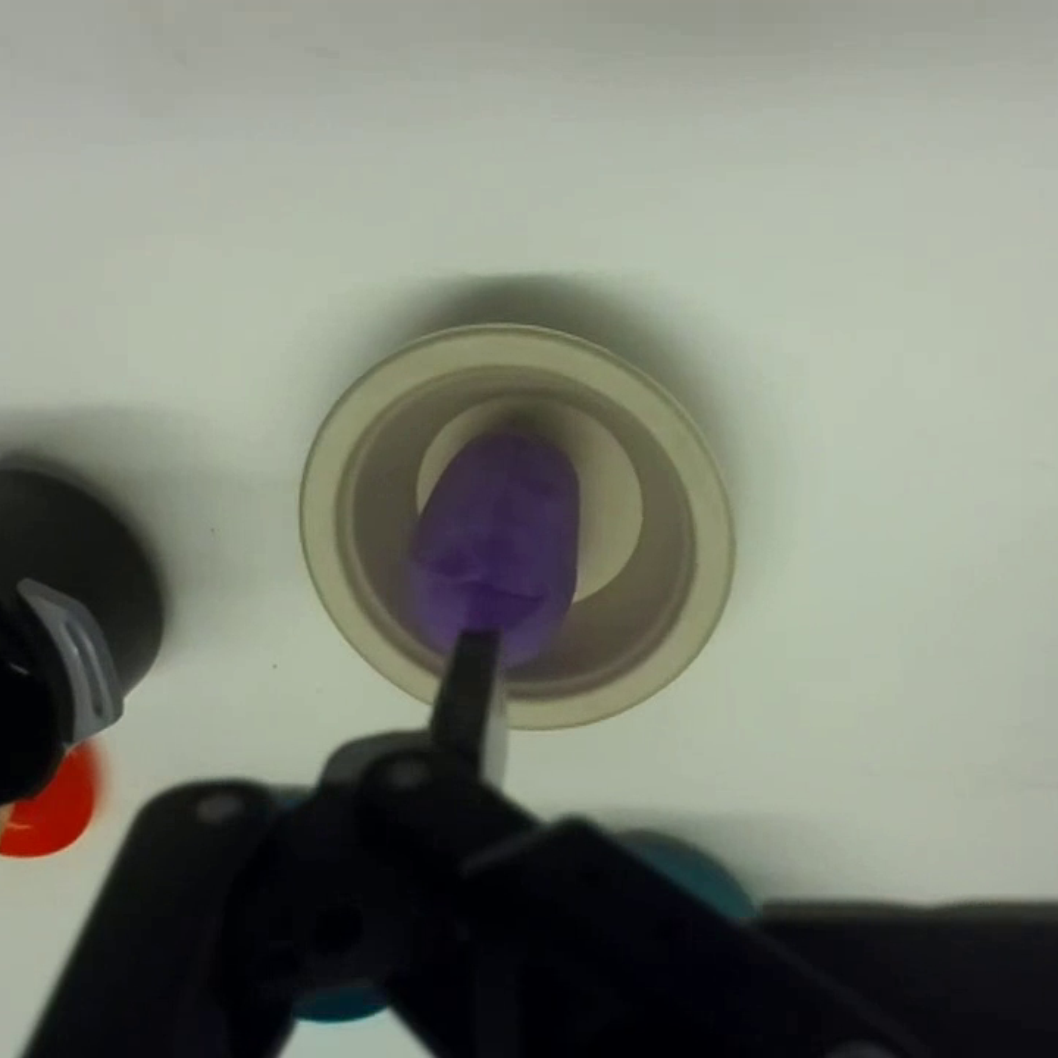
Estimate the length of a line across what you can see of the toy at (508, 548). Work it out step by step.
Actual size ≈ 5.5 cm
Edges: (411, 541), (578, 554)
Apparent size = √((578 − 411)² + (554 − 541)²) = 168 px
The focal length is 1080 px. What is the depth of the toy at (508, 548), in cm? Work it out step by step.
Distance = focal length × actual size ÷ apparent size = 1080 × 5.5 ÷ 168 = 35.4 cm
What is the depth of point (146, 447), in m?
0.418
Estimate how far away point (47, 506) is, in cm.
40.5
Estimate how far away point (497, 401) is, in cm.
37.5
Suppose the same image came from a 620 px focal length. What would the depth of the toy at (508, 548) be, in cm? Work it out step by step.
Distance = focal length × actual size ÷ apparent size = 620 × 5.5 ÷ 168 = 20.3 cm
